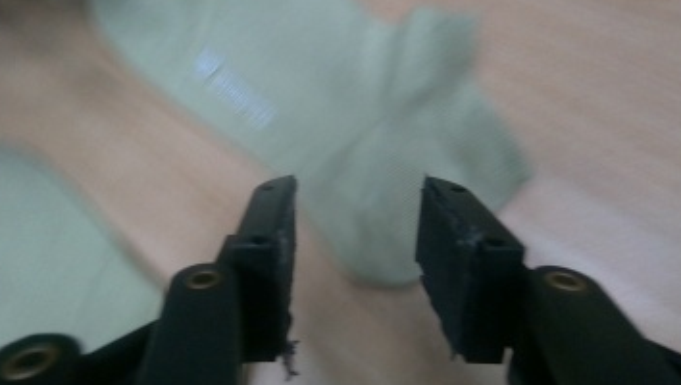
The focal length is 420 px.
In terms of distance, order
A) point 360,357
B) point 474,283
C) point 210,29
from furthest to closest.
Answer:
point 210,29 > point 360,357 > point 474,283

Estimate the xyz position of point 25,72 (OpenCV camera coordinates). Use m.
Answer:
(-0.134, -0.051, 0.169)

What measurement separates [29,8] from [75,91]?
0.181ft

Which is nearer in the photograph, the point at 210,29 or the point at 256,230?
the point at 256,230

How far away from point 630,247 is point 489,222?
90 mm

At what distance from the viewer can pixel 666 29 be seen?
0.550ft

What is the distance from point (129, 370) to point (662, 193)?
0.546 ft

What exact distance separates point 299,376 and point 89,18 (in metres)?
0.173

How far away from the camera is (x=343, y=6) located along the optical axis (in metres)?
0.174

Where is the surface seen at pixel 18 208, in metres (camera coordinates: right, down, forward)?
(-0.120, 0.006, 0.148)

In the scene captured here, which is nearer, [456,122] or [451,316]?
[451,316]

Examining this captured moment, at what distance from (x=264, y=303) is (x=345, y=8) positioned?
0.139 metres

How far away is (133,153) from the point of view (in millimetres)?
155

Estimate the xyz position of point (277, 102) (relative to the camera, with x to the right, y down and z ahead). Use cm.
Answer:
(-2.4, -3.4, 16.0)

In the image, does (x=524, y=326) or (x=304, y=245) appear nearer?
(x=524, y=326)

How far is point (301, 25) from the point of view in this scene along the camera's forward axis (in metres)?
0.171

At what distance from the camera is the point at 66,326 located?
133 mm

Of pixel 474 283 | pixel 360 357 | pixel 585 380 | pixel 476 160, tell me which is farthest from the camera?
pixel 476 160

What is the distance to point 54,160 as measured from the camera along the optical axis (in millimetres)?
155

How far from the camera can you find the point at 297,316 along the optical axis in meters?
0.134

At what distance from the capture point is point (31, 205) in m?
0.148

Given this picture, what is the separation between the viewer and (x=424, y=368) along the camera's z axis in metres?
0.129

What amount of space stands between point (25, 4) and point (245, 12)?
0.104 metres
